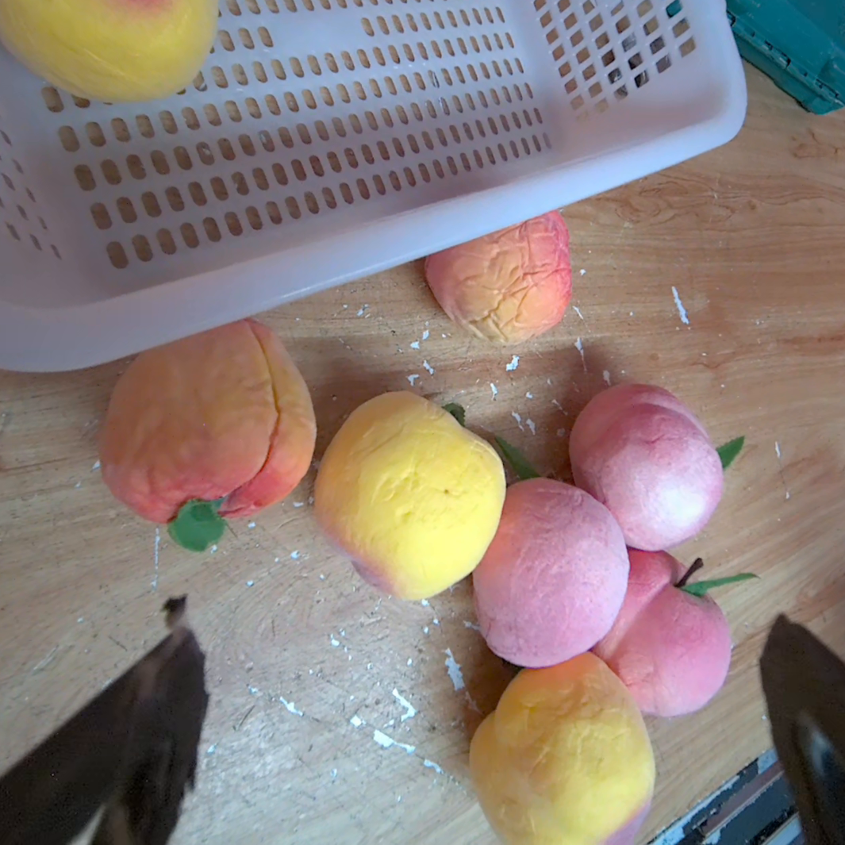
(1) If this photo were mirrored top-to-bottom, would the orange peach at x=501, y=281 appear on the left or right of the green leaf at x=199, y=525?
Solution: Right
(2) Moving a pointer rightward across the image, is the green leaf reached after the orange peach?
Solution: No
